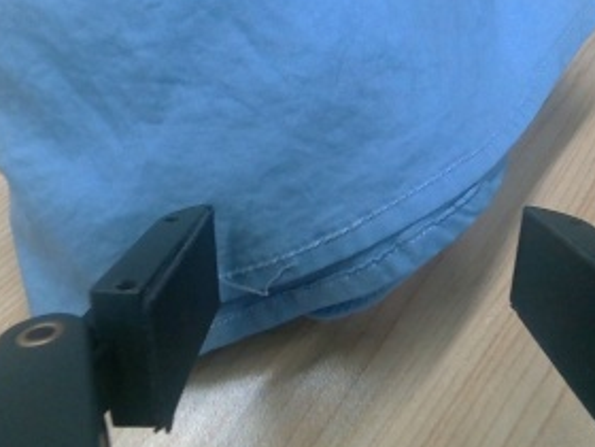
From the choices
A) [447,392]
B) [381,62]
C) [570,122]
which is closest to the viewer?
[381,62]

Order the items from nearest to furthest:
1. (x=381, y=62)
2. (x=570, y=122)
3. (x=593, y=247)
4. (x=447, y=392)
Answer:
(x=593, y=247) → (x=381, y=62) → (x=447, y=392) → (x=570, y=122)

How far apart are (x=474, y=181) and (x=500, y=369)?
5.7cm

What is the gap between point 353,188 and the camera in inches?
4.13

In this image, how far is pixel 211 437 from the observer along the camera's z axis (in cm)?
13.1

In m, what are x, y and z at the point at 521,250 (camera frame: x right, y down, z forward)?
(0.046, 0.006, 0.093)

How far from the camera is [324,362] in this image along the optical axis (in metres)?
0.14

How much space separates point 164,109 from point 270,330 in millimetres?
72

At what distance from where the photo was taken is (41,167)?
121 mm

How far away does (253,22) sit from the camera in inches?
4.06

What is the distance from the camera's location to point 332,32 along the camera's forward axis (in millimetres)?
103

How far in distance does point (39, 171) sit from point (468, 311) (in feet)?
0.41

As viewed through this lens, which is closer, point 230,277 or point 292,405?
point 230,277

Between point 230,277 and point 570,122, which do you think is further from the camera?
point 570,122

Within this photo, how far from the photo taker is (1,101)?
0.12m

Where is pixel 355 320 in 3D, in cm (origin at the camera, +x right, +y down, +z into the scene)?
(1.8, 3.0, 14.1)

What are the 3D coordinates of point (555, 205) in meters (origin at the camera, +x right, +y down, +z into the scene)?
(0.087, -0.006, 0.150)

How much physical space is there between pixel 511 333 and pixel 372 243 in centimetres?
6.1

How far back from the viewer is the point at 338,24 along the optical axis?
104 mm

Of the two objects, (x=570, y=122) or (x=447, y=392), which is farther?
(x=570, y=122)

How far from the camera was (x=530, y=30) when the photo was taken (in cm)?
13.6

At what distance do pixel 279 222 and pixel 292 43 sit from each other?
40mm

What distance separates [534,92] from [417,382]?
89 mm
